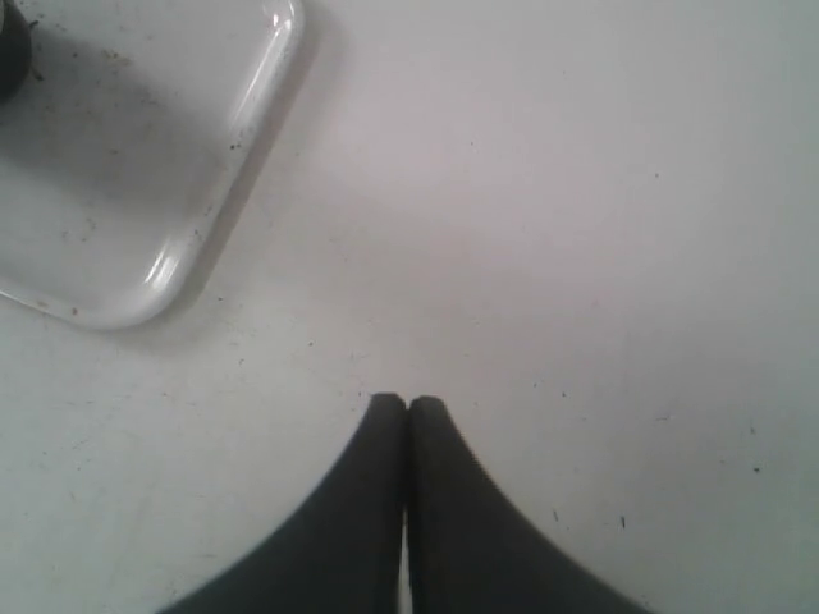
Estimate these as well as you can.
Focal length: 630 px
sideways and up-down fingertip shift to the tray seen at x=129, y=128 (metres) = left 0.126; up 0.035
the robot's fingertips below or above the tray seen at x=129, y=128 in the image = below
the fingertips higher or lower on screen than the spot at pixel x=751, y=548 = higher
